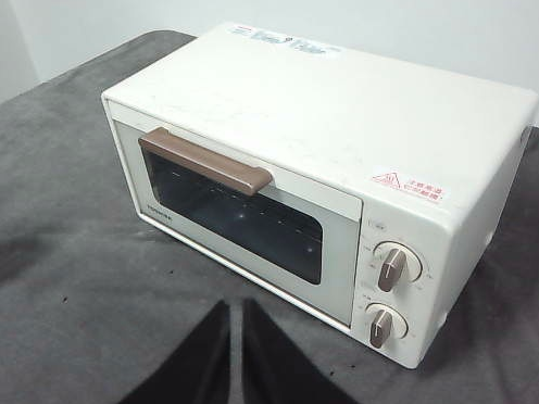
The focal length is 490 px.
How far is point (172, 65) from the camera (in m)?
0.533
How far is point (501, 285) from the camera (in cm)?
52.3
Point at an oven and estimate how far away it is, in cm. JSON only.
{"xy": [312, 156], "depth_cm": 39.0}
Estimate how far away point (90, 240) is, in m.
0.632
